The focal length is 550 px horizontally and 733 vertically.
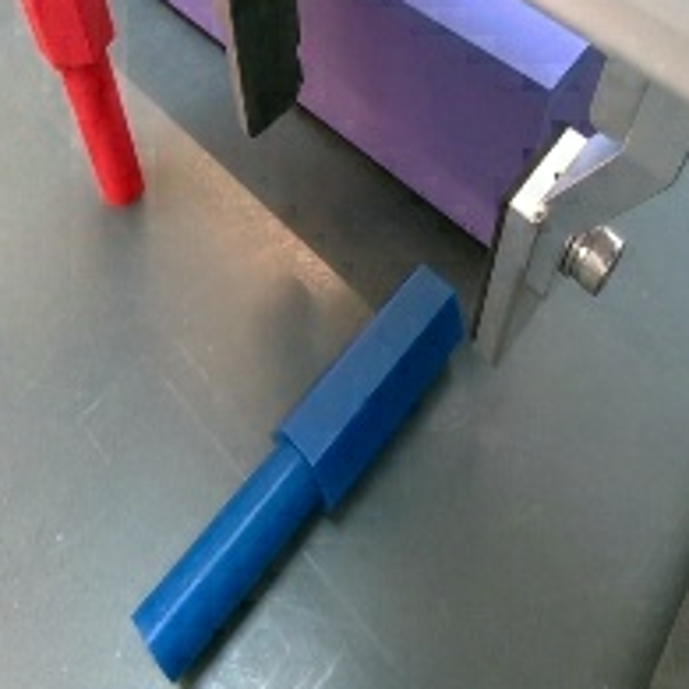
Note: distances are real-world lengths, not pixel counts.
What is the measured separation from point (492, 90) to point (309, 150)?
0.266 feet

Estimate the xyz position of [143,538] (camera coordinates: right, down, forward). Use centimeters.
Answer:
(-5.2, 3.8, 14.3)

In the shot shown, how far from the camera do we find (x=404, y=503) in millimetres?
147

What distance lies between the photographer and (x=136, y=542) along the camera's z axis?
0.468 feet

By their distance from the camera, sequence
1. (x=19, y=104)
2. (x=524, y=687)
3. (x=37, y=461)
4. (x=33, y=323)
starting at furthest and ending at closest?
1. (x=19, y=104)
2. (x=33, y=323)
3. (x=37, y=461)
4. (x=524, y=687)

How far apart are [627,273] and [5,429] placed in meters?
0.196

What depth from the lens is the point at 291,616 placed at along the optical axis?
13.5 centimetres

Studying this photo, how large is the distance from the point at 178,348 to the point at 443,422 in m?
0.081

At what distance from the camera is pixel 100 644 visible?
13.2 cm

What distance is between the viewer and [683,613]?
125 millimetres

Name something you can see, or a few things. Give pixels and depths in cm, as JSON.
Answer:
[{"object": "board", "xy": [393, 47], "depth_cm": 16.6}]

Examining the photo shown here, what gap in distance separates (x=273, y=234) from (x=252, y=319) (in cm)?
2.8

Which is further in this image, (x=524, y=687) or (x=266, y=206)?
(x=266, y=206)

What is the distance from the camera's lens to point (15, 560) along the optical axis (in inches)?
5.54

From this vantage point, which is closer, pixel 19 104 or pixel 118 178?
pixel 118 178

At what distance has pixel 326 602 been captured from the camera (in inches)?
5.37

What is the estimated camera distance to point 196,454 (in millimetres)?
154

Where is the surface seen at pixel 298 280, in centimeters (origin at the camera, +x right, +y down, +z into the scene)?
(-1.5, -1.6, 18.0)
